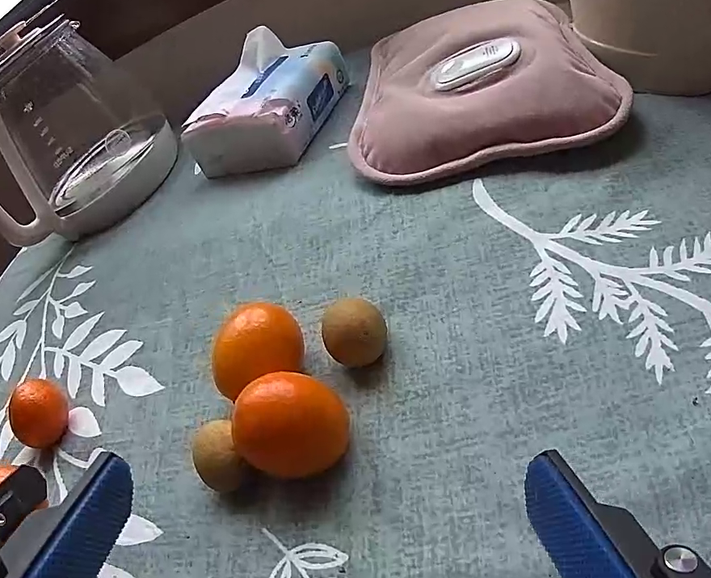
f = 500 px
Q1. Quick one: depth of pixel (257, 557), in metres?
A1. 0.156 m.

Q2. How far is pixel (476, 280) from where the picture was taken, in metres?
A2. 0.209 m.

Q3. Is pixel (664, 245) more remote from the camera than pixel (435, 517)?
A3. Yes.

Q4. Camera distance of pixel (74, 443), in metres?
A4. 0.230 m.

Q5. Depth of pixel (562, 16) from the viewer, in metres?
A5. 0.326 m.

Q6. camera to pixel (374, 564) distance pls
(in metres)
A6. 0.141 m.

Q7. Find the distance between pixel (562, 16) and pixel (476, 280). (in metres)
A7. 0.268 m.

